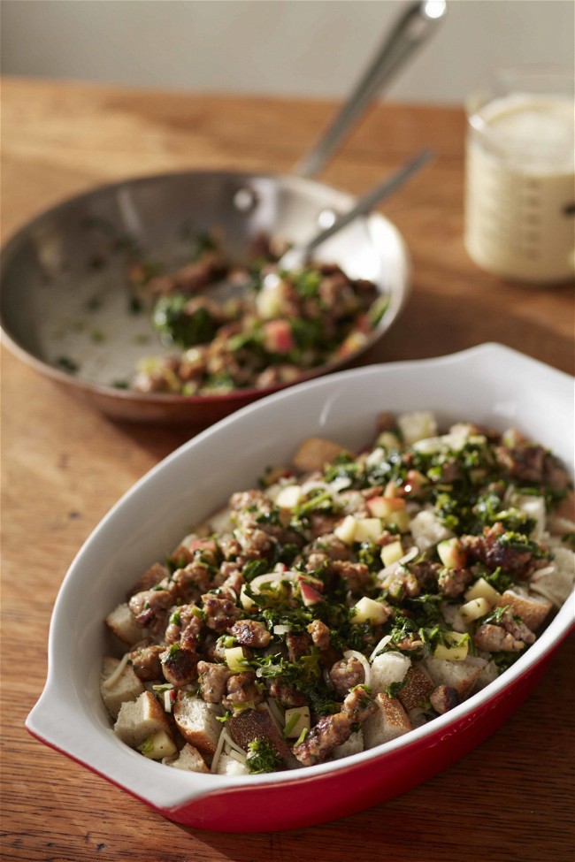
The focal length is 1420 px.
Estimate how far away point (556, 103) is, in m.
0.912
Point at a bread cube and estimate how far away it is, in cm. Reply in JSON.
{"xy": [141, 720], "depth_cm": 60.8}
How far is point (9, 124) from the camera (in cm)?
115.8
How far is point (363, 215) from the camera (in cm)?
93.0
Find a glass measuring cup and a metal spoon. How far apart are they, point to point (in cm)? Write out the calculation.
Glass measuring cup: at (523, 174), depth ≈ 87.3 cm
Metal spoon: at (325, 234), depth ≈ 93.4 cm
Gap across the image ≈ 12.3 cm
Depth gap = 93.4 - 87.3 = 6.1 cm
Distance = √(gap across the image² + depth gap²) = √(12.3² + 6.1²) = 13.7 cm
